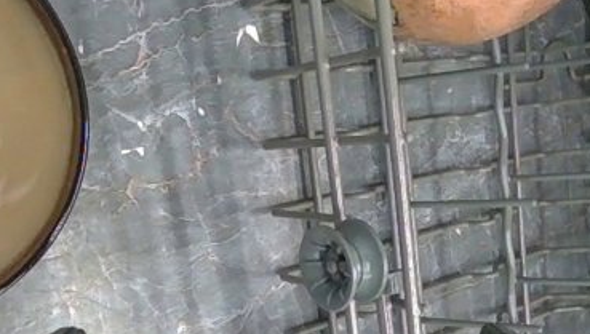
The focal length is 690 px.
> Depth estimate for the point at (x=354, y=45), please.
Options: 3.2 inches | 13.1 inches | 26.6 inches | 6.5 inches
13.1 inches
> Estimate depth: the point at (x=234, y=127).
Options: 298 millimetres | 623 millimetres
298 millimetres
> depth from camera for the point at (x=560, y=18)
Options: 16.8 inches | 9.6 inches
16.8 inches
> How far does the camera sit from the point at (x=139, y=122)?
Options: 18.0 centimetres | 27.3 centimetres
27.3 centimetres
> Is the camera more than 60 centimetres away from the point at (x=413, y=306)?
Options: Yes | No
No
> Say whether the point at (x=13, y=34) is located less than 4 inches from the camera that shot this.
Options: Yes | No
No
